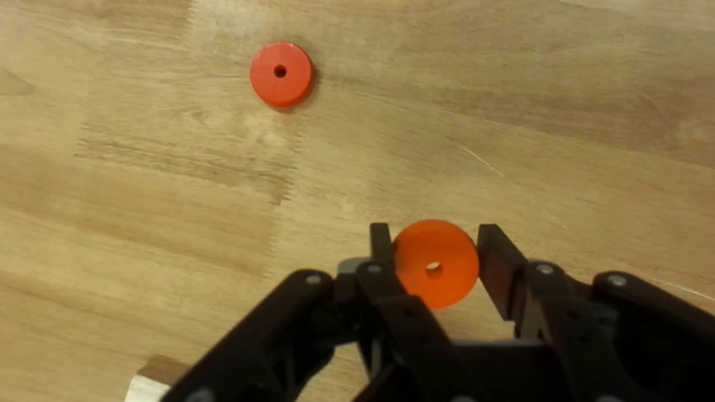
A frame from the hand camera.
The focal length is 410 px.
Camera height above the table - 25 cm.
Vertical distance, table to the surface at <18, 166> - 0 cm.
